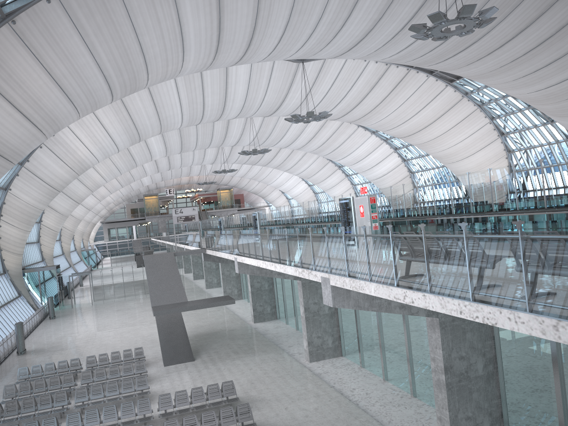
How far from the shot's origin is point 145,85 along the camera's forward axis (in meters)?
28.4

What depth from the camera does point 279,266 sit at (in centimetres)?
1488

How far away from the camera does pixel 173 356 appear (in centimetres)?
2377

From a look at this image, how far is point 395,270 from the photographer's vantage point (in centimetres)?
835

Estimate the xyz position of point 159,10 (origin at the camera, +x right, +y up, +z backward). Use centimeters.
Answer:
(-573, 930, -2263)

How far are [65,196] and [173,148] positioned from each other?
45.5ft

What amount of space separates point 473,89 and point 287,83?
17747mm

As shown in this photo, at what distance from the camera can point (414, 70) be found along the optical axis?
146ft

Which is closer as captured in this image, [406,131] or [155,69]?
[155,69]

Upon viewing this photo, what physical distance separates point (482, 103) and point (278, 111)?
19979 millimetres

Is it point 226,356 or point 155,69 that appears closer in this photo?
point 226,356

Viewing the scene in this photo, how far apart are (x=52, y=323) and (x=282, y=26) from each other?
28.5 m

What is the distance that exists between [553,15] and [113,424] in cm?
3209

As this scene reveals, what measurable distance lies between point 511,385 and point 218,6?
2054 centimetres

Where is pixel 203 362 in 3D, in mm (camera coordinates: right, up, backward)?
(-3750, -6994, -23014)

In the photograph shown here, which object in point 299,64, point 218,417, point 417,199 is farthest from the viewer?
point 299,64

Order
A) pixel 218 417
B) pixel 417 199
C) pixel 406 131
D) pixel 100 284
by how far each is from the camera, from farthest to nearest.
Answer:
pixel 406 131 > pixel 100 284 > pixel 417 199 > pixel 218 417

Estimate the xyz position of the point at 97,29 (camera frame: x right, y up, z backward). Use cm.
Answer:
(-823, 811, -2176)

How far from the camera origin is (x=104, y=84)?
2496 cm

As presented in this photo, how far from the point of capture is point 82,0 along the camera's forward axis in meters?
20.3

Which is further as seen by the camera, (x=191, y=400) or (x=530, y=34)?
(x=530, y=34)

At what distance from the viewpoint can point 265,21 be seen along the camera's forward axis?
26.2 metres

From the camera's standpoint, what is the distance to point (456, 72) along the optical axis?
3844 cm
